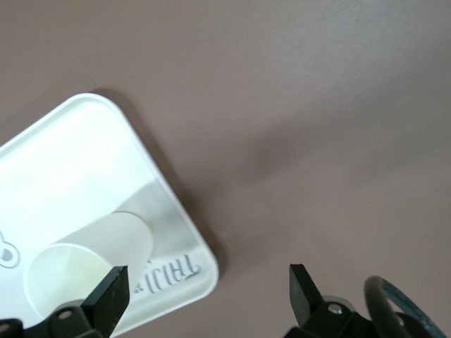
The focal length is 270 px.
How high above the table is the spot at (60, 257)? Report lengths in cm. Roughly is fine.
6
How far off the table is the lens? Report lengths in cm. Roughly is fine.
24
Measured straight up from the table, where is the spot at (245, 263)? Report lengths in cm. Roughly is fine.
0
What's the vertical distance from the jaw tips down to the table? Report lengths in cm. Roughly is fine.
10
